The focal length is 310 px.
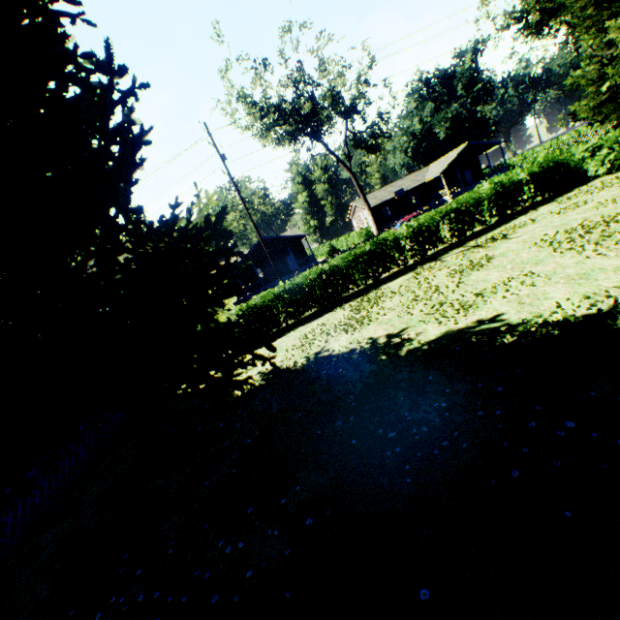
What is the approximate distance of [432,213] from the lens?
1675cm

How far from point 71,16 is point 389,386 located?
426 inches

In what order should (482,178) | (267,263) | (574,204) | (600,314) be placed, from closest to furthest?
(600,314), (574,204), (267,263), (482,178)

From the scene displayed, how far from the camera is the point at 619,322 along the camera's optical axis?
487cm

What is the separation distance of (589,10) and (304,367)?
25.2m

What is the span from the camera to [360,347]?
28.5 feet

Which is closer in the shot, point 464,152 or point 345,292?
point 345,292

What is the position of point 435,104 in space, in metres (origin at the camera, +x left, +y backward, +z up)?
(-24.56, -60.69, 40.30)

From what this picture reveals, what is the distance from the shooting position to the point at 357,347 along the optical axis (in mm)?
8938

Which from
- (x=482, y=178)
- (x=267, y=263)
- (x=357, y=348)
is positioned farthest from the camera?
(x=482, y=178)

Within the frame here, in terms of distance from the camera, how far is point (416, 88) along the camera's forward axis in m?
61.4

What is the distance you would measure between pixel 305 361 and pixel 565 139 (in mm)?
52866

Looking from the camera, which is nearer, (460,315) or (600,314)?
(600,314)

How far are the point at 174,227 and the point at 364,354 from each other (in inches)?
212

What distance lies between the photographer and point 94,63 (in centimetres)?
757

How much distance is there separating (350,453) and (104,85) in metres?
8.73

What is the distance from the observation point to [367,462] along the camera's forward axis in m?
4.46

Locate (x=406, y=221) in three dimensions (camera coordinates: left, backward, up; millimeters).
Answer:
(-9017, -29000, 8292)

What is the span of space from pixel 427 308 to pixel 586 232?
16.9 ft

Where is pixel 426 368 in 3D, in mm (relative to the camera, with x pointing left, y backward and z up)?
(-2330, -6188, -1170)

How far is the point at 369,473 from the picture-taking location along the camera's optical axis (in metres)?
4.29

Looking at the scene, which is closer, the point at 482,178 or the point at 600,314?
the point at 600,314

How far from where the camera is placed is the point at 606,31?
16.4 m
